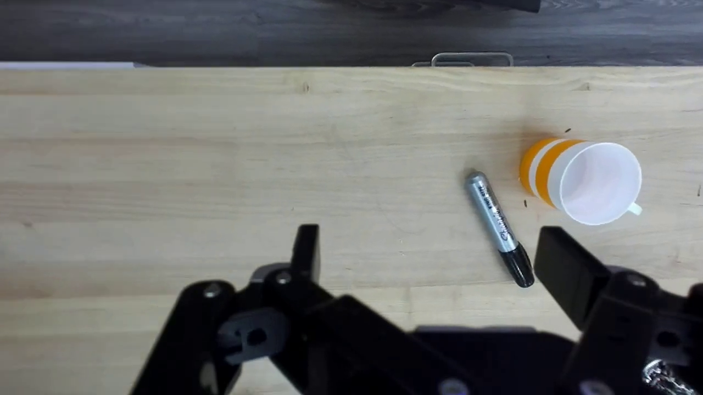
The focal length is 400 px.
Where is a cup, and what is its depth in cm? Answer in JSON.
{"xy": [582, 174], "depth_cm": 41.4}
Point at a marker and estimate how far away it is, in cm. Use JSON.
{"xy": [476, 185], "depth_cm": 40.7}
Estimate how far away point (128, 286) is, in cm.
42.9
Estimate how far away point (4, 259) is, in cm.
41.6
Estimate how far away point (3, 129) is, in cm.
38.7
